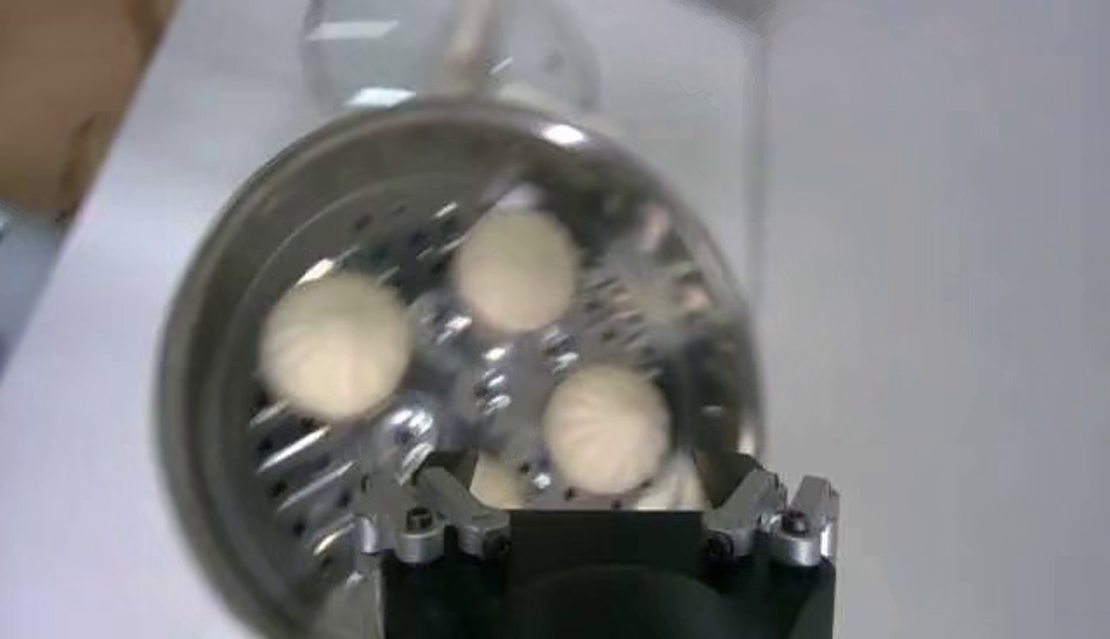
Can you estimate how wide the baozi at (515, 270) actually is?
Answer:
about 7.4 cm
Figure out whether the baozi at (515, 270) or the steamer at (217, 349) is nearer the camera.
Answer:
the steamer
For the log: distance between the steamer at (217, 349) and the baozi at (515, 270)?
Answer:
about 15.6 cm
